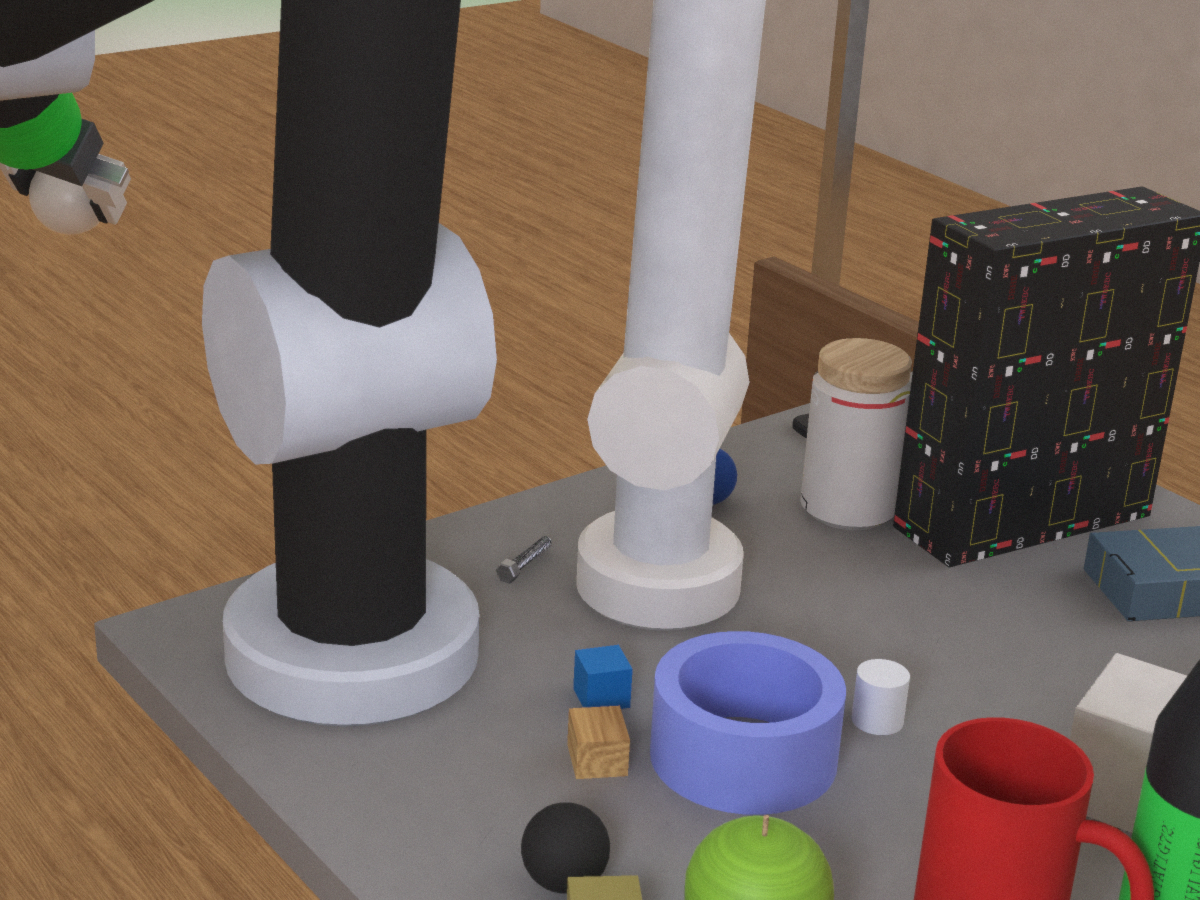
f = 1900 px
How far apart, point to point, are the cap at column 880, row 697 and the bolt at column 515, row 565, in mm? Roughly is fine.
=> 255
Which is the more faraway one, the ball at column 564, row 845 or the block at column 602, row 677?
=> block
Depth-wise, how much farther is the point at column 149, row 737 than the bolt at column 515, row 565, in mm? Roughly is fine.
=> 1366
